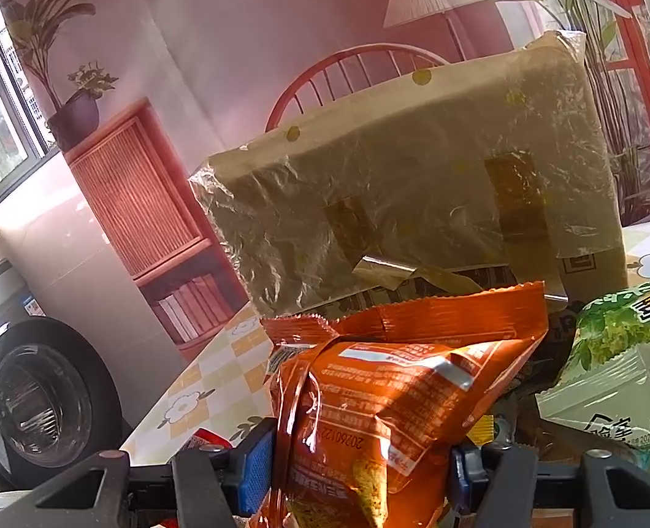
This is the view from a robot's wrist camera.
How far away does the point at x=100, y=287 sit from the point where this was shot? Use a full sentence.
The estimated depth of the point at x=100, y=287 from the camera is 1.210 m.

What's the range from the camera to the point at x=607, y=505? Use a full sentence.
From the viewpoint of this photo, the point at x=607, y=505 is 0.058 m away.

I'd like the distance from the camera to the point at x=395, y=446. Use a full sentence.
From the viewpoint of this photo, the point at x=395, y=446 is 0.101 m away.

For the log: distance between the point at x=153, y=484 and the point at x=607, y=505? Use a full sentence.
The point at x=153, y=484 and the point at x=607, y=505 are 0.087 m apart.

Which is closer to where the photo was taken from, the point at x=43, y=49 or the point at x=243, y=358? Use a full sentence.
For the point at x=43, y=49 versus the point at x=243, y=358, closer to the camera is the point at x=243, y=358.

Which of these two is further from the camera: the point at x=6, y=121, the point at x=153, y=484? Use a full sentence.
Given the point at x=6, y=121 and the point at x=153, y=484, the farther one from the lens is the point at x=6, y=121.

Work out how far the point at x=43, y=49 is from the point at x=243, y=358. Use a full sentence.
The distance of the point at x=43, y=49 from the point at x=243, y=358 is about 0.705 m.

